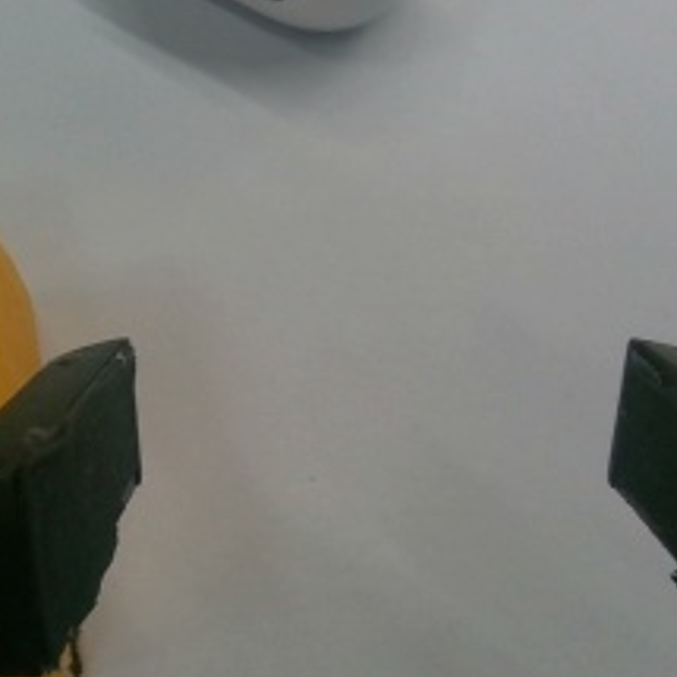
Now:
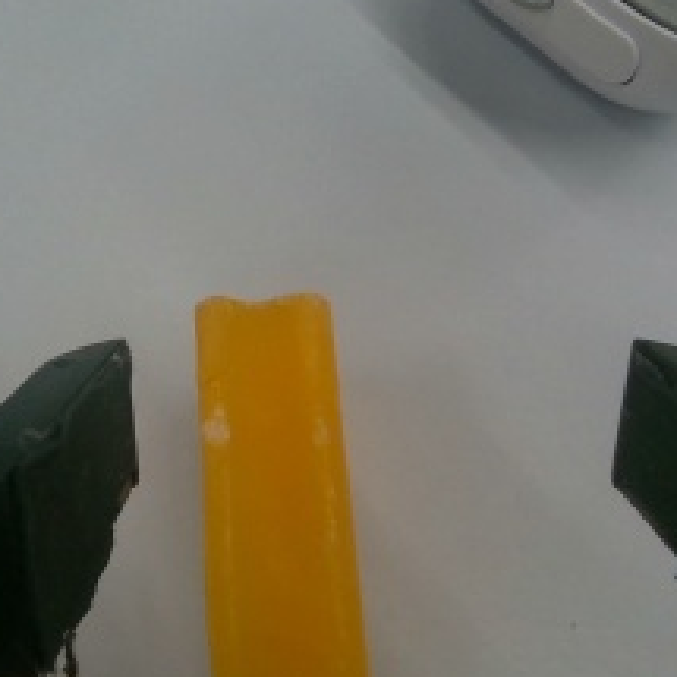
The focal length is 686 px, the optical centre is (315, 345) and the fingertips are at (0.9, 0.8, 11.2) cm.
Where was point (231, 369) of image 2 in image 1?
out of view
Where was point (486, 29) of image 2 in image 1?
out of view
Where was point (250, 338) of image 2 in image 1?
out of view
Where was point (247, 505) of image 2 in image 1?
out of view
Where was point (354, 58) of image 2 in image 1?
[61, 29]
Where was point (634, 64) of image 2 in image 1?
out of view
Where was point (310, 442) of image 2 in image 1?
out of view
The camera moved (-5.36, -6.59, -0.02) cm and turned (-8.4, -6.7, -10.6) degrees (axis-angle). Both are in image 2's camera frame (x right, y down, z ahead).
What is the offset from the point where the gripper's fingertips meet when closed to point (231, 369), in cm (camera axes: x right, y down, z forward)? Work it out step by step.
In image 1: out of view, so can't triangulate
Estimated depth ≈ 13.7 cm
Right of the camera = (x - centre x) * depth / focal length = (231 - 315) * 13.7 / 686 = -1.7 cm
Down from the camera = (y - centre y) * depth / focal length = (369 - 345) * 13.7 / 686 = 0.5 cm
Offset = (right, down, depth) - fingertips = (-1.7, 0.5, 13.7) - (0.9, 0.8, 11.2) = (-2.6, -0.3, 2.5) cm
Between the fingers? no
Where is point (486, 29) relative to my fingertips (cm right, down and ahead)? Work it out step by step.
In image 1: out of view, so can't triangulate
Estimated depth ≈ 24.8 cm
Right of the camera = (x - centre x) * depth / focal length = (486 - 315) * 24.8 / 686 = 6.2 cm
Down from the camera = (y - centre y) * depth / focal length = (29 - 345) * 24.8 / 686 = -11.4 cm
Offset = (right, down, depth) - fingertips = (6.2, -11.4, 24.8) - (0.9, 0.8, 11.2) = (5.3, -12.2, 13.6) cm
Between the fingers? no
